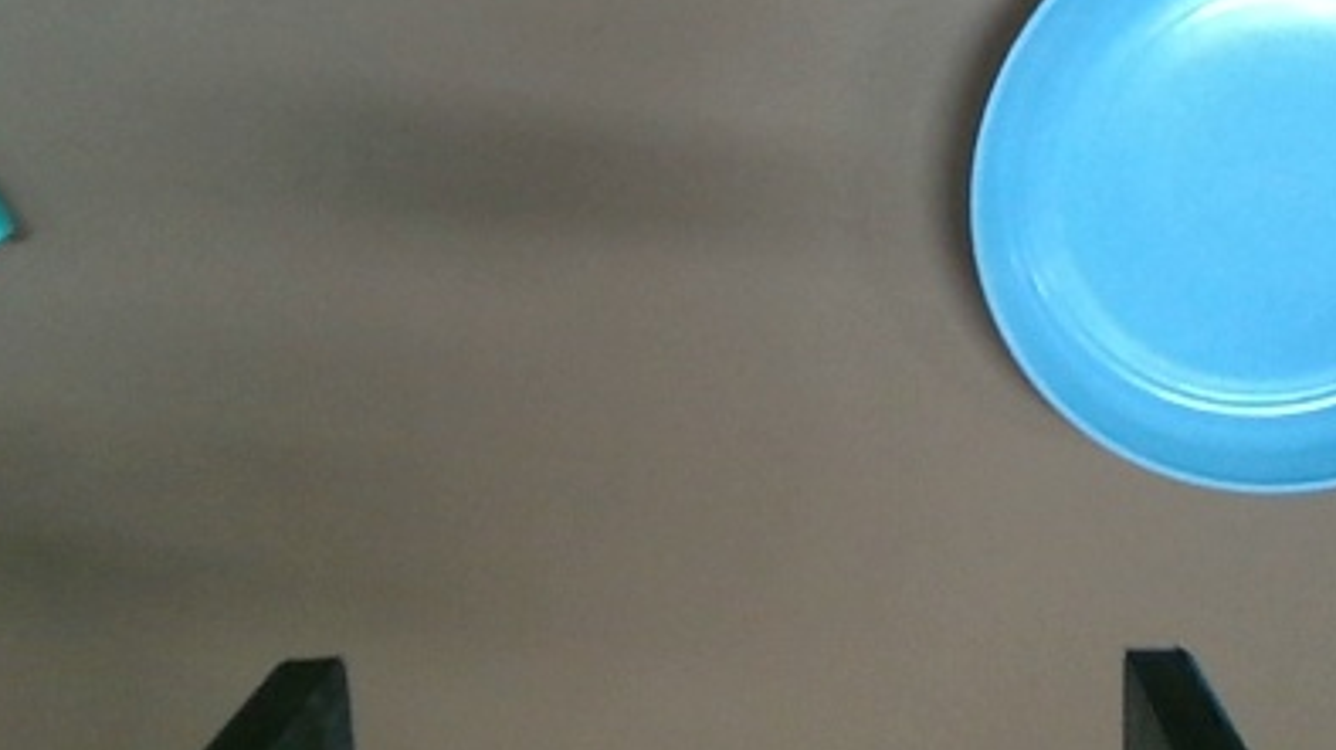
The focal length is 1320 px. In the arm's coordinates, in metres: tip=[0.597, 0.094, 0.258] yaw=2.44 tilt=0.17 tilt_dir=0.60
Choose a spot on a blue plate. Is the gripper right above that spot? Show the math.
Blue plate: pixel (1307, 161)
Spot straight below the gripper: (820, 154)
Error right in the image ≈ 0.152 m
Error up in the image ≈ -0.002 m
Image right, in the arm's axes = (cos(yaw), sin(yaw)) = (cos(2.44), sin(2.44)) = (-0.764, 0.645)
Image up, in the arm's axes = (-sin(yaw), cos(yaw)) = (-0.645, -0.764)
Move = error right * image right + error up * image up = 0.152 * (-0.764, 0.645) + (-0.002) * (-0.645, -0.764) = (-0.115, 0.100) m
Target = tip + move = (0.597, 0.094) + (-0.115, 0.100) = (0.482, 0.194) m
Distance to move = sqrt((-0.115)^2 + 0.100^2) = 0.152 m
Lined up (within 0.02 m)? 0.152 >= 0.02, so no
